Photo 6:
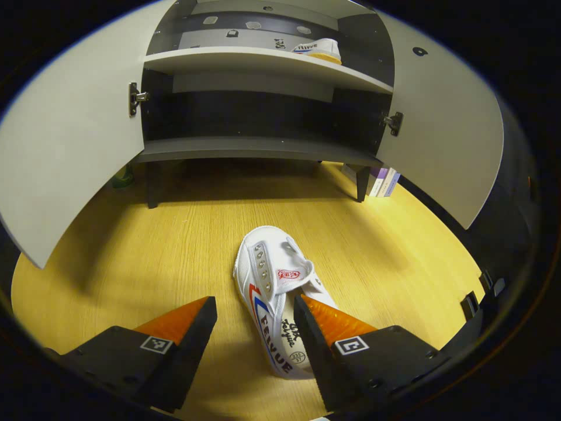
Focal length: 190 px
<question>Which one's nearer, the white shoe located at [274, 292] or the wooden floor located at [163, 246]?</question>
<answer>The white shoe.</answer>
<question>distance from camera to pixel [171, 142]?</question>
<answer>266 mm.</answer>
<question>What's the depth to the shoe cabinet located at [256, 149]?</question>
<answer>274 mm.</answer>
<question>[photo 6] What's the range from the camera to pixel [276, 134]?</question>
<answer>373 mm.</answer>
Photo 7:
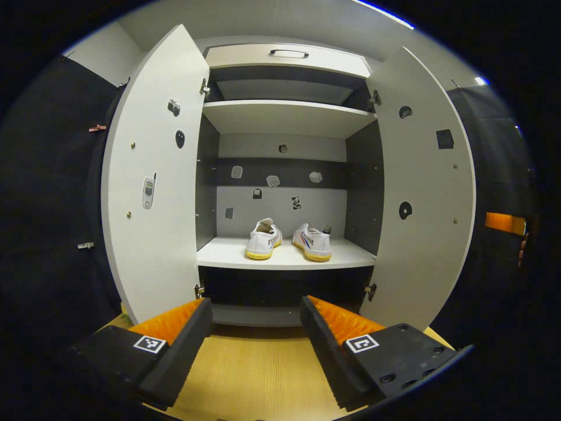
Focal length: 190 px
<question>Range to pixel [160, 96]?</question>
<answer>191 mm.</answer>
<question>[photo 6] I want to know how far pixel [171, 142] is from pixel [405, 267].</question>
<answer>513 mm.</answer>
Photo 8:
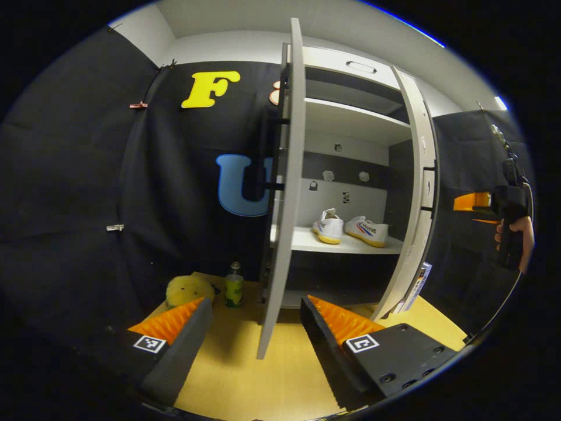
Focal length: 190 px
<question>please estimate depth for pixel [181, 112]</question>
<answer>722 mm.</answer>
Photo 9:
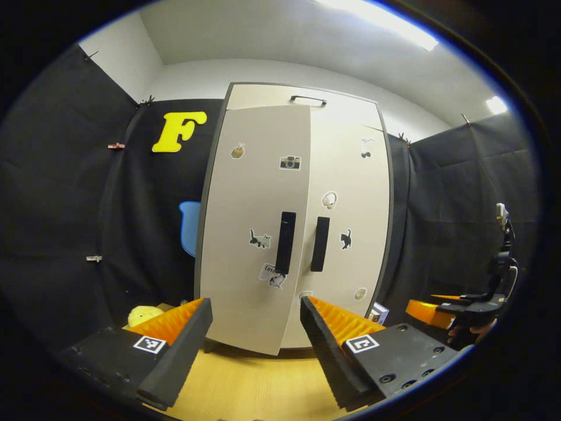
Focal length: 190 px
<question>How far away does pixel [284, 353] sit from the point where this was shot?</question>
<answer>509 mm.</answer>
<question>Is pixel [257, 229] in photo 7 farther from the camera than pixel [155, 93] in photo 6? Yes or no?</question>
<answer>Yes.</answer>
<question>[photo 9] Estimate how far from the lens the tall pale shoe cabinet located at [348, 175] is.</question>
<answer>446 mm.</answer>
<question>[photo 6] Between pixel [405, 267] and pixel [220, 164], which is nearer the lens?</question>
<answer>Pixel [405, 267].</answer>
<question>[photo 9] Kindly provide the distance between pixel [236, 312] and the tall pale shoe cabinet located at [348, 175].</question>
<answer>459 mm.</answer>
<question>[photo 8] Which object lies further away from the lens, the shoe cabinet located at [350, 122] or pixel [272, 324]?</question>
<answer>The shoe cabinet located at [350, 122].</answer>
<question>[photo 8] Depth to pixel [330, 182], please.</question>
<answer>725 mm.</answer>
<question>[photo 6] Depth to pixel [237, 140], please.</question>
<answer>307 mm.</answer>
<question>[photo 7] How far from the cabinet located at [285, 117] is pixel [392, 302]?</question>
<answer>626 mm.</answer>
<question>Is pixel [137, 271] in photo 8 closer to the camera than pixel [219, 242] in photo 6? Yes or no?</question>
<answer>No.</answer>
